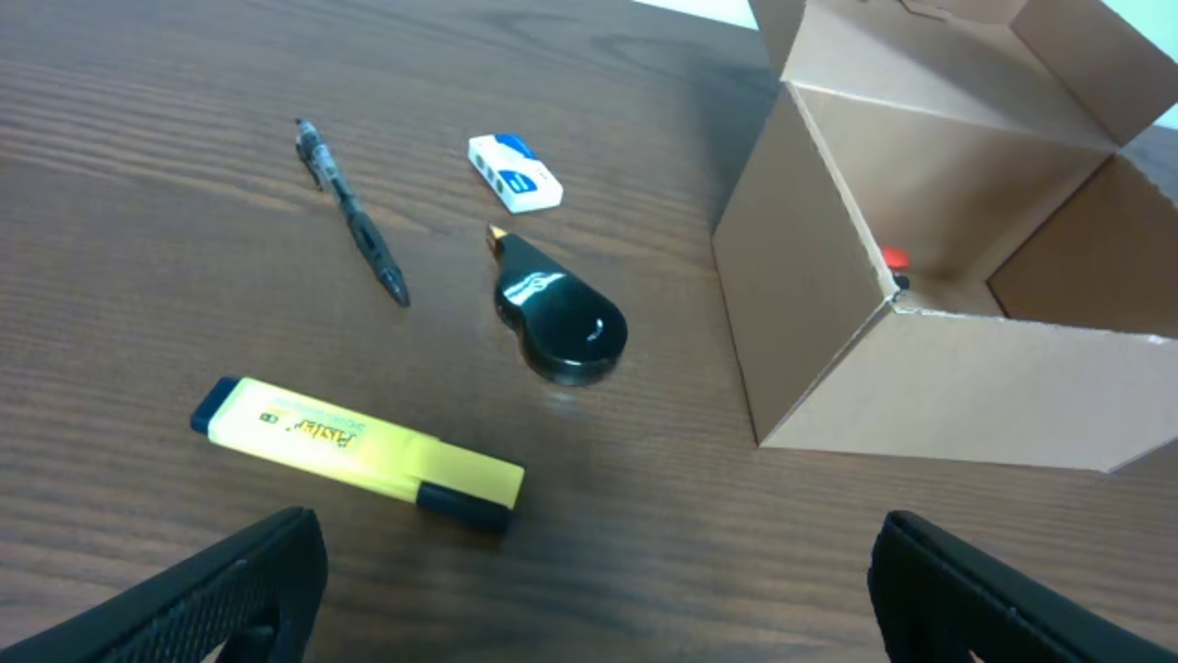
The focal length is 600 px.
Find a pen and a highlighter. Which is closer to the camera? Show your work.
Pen: at (308, 144), depth ~ 30.9 cm
Highlighter: at (254, 417), depth ~ 20.6 cm
Depths: 20.6 < 30.9
Closer to the camera: highlighter
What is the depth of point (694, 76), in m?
0.472
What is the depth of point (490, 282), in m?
0.288
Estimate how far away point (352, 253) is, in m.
0.280
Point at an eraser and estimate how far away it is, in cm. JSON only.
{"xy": [521, 181], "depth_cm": 31.5}
